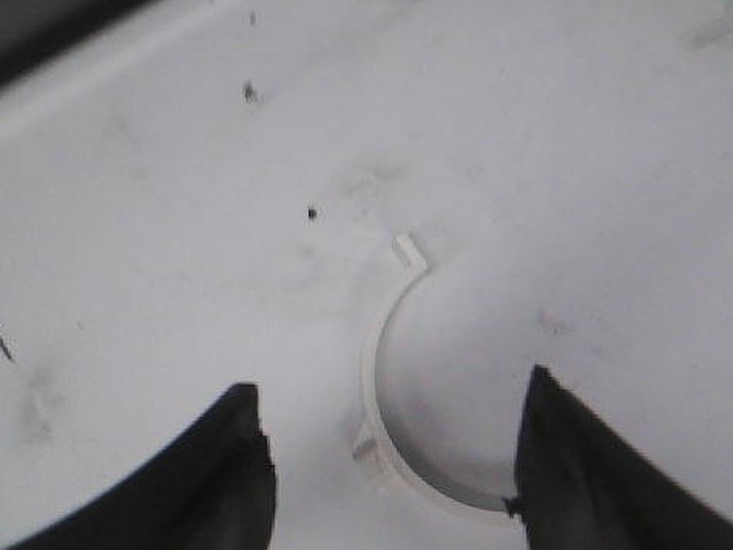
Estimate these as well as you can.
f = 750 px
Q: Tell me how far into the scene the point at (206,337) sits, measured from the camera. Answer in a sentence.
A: The distance from the camera to the point at (206,337) comes out to 337 mm.
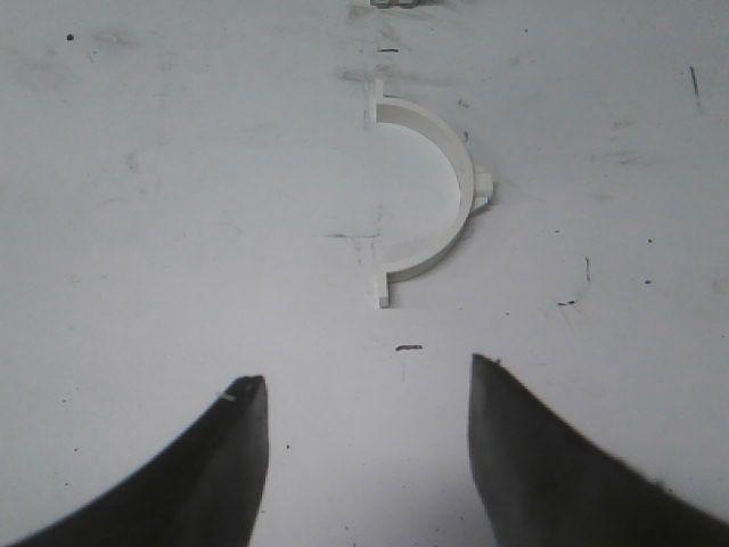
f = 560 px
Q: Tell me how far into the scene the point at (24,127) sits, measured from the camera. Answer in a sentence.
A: The distance from the camera to the point at (24,127) comes out to 387 mm.
